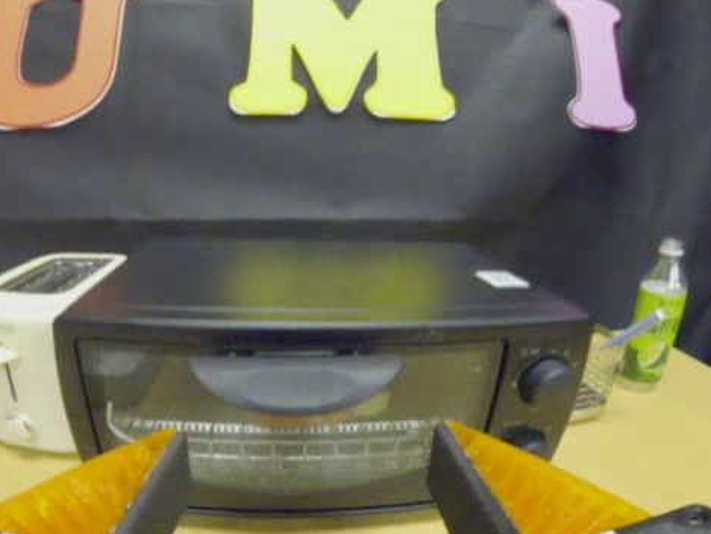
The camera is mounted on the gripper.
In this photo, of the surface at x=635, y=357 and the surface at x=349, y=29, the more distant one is the surface at x=349, y=29.
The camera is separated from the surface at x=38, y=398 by 29 centimetres.
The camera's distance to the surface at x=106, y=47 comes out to 62 centimetres.
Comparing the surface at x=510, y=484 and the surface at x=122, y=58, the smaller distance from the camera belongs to the surface at x=510, y=484.
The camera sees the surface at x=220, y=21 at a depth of 66 centimetres.
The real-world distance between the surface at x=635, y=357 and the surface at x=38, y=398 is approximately 55 centimetres.
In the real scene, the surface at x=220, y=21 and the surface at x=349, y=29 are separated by 20 centimetres, point to point.
